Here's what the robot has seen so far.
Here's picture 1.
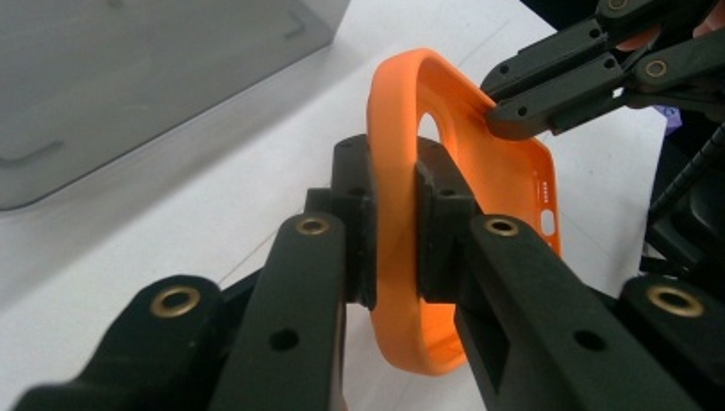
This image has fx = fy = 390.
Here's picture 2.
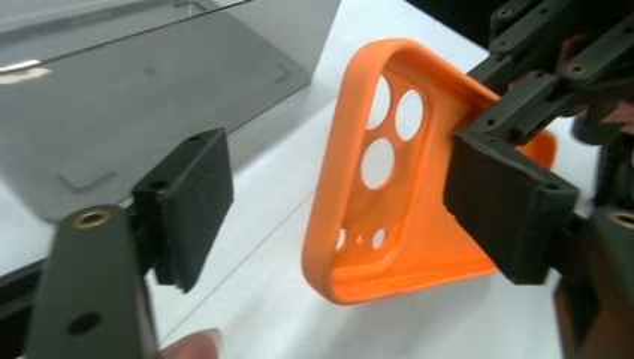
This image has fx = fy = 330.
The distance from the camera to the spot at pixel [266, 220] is 20.3 cm.
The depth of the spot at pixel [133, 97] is 13.8 cm.
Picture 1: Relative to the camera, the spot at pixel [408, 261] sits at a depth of 8.9 cm.
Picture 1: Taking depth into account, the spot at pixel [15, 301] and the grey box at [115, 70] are 11.5 cm apart.
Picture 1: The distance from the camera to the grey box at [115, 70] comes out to 19.0 cm.
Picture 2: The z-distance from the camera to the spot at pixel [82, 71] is 11.1 cm.
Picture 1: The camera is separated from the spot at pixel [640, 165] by 36.6 cm.
